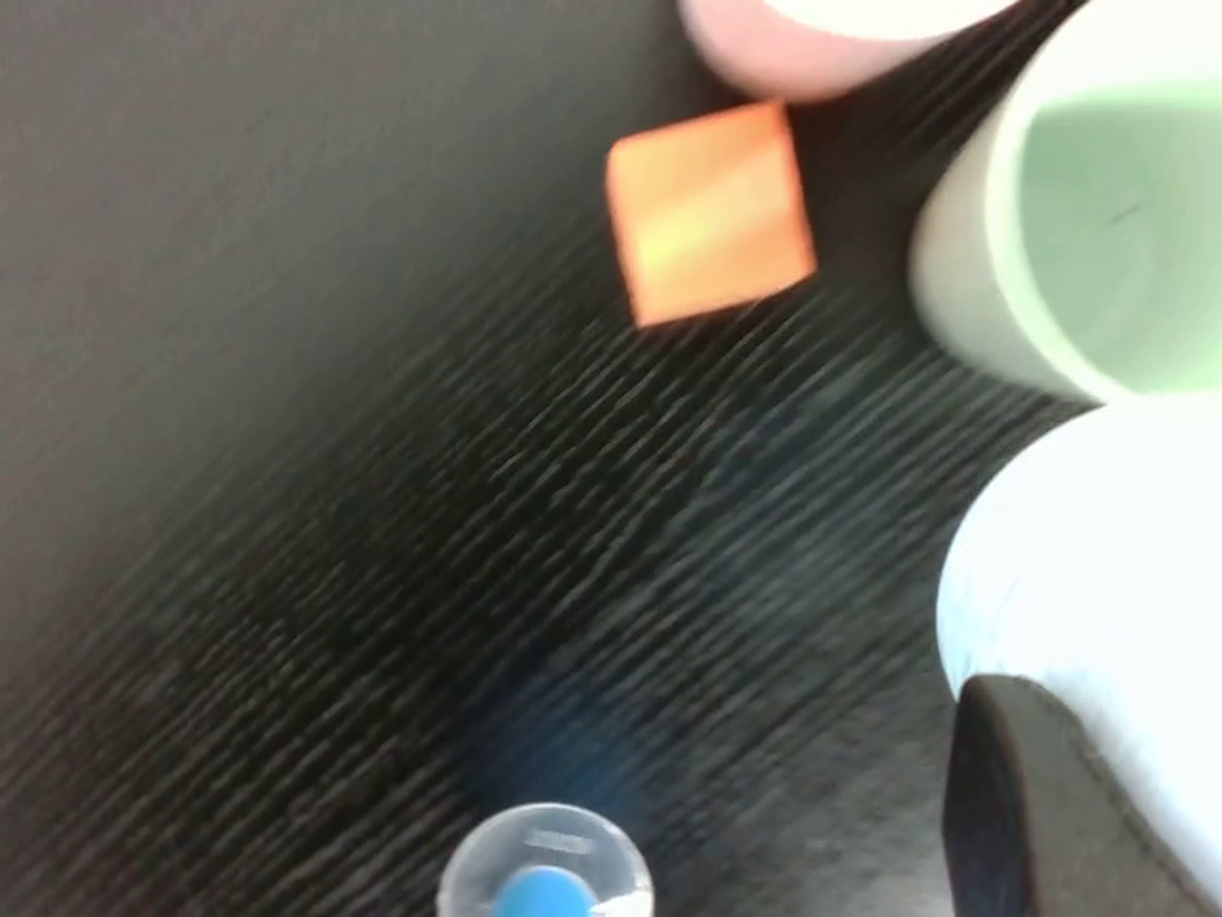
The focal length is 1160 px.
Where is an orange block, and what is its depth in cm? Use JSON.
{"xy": [711, 235], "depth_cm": 28.0}
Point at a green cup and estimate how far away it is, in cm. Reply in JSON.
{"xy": [1108, 251], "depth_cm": 29.7}
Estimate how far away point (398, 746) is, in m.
0.300
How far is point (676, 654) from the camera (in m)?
0.302
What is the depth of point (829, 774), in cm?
30.3
